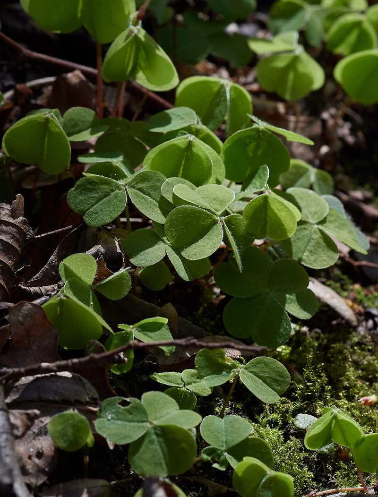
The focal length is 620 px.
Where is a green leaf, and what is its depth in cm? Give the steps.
Position in the image: (263, 296)
Endpoints: (218, 266), (307, 317)
Apparent size = √((307 − 218)² + (317 − 266)²) = 103 px
True size ≈ 4.1 cm
Distance from the camera = focal length × true size ÷ apparent size = 620 × 4.1 ÷ 103 = 24.7 cm
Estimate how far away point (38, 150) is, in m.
0.251
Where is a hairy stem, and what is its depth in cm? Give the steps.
Position in the image: (228, 396)
Endpoints: (219, 417), (237, 374)
Apparent size = √((237 − 219)² + (417 − 374)²) = 47 px
True size ≈ 1.6 cm
Distance from the camera = focal length × true size ÷ apparent size = 620 × 1.6 ÷ 47 = 21.1 cm
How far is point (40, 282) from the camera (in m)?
0.234
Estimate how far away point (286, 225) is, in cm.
24.3
